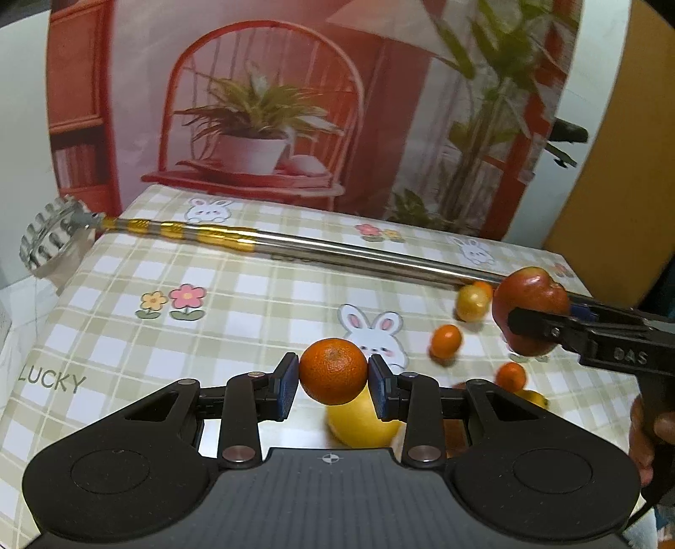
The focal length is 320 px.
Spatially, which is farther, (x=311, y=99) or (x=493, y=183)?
(x=493, y=183)

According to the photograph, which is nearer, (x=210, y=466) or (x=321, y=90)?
(x=210, y=466)

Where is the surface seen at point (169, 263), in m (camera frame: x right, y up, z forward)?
(-0.197, 0.027, 0.348)

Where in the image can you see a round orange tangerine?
[333,370]

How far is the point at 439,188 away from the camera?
698 millimetres

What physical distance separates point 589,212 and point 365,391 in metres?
0.689

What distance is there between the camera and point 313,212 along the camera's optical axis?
0.511 meters

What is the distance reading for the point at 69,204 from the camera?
1.199ft

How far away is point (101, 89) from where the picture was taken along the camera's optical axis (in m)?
0.416

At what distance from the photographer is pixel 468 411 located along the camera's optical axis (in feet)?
0.280

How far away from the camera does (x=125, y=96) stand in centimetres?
44.6

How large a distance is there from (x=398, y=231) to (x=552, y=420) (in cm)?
47.8

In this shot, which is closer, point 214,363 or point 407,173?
point 214,363

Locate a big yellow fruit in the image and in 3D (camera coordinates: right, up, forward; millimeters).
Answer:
(358, 422), at (19, -97, 207)

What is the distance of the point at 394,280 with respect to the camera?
407 millimetres

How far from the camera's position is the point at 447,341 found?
307 mm

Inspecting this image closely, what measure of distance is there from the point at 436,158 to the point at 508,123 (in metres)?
0.214

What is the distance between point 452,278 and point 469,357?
121 mm

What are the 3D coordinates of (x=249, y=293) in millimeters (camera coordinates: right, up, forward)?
(-89, -9, 339)
